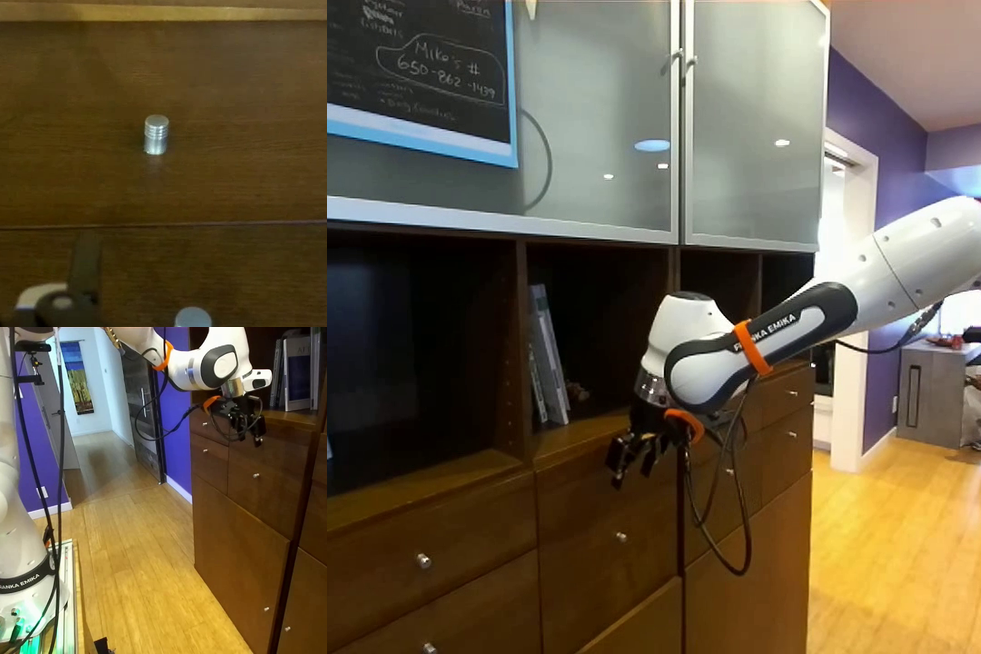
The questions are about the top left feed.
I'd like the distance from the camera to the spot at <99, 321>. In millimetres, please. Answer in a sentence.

The camera's distance to the spot at <99, 321> comes out to 112 mm.

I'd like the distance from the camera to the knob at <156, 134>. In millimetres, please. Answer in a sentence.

The camera's distance to the knob at <156, 134> comes out to 277 mm.

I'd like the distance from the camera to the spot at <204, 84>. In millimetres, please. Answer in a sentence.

The camera's distance to the spot at <204, 84> comes out to 346 mm.

